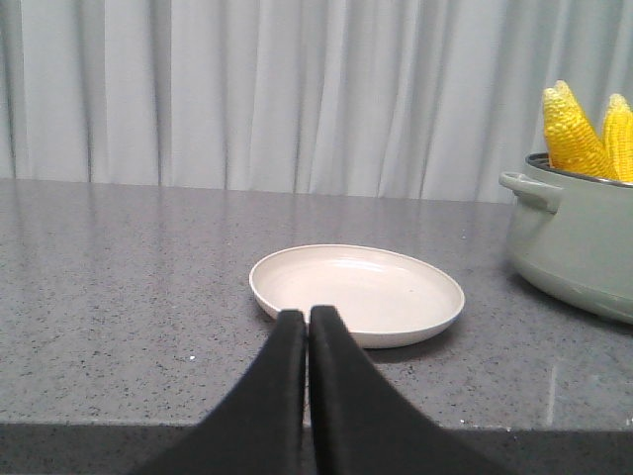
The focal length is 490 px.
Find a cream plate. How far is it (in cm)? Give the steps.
Position in the image: (356, 291)
Endpoints: (254, 266), (454, 320)
Span in the image = sqrt((454 - 254)**2 + (320 - 266)**2) = 207 px
True span ~ 19.3 cm
Distance = focal length * true span / span in the image = 490 * 19.3 / 207 = 45.7 cm
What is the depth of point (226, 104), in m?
0.880
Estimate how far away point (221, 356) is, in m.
0.372
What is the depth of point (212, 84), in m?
0.855
